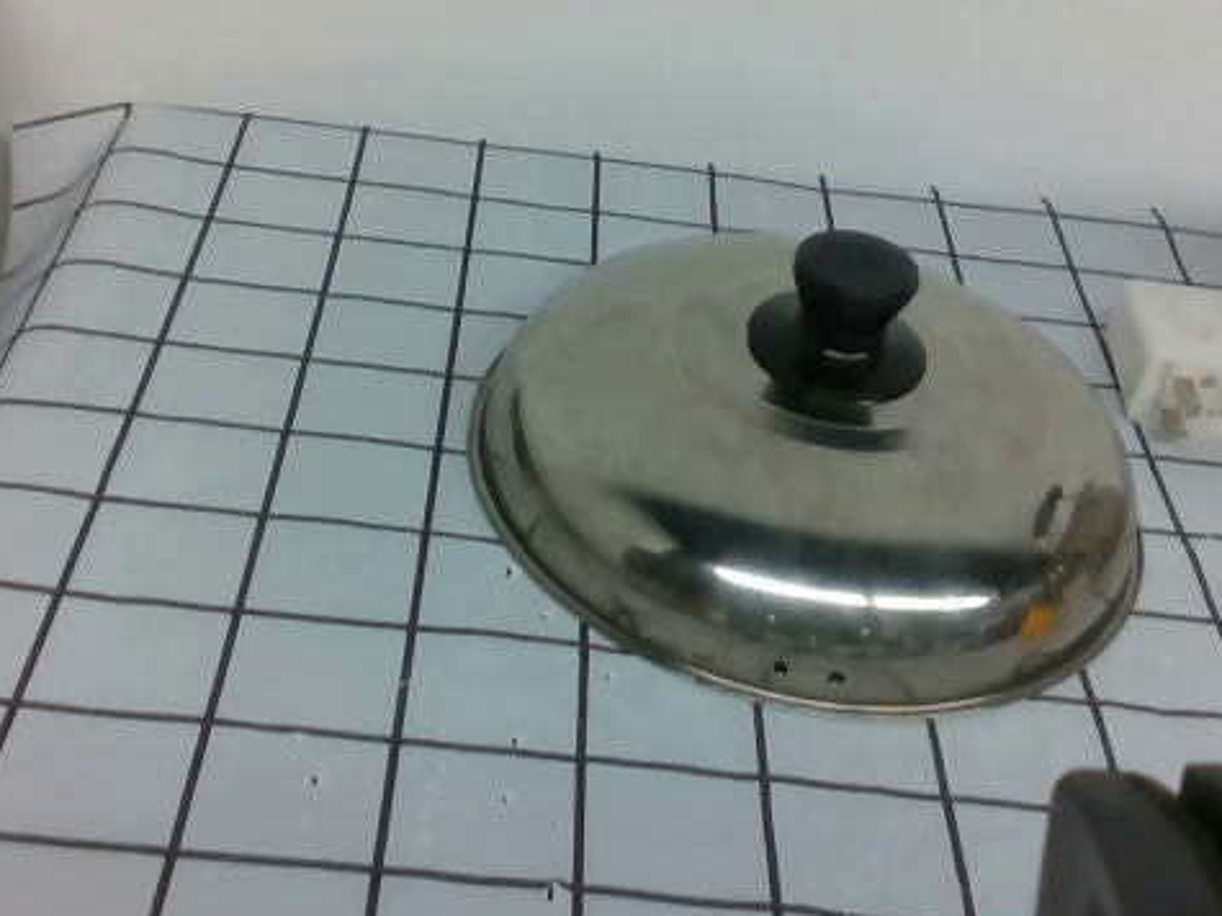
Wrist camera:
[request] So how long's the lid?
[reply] ~21.2 centimeters
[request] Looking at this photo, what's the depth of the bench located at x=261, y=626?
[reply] ~43.9 centimeters
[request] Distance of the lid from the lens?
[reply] ~45.7 centimeters
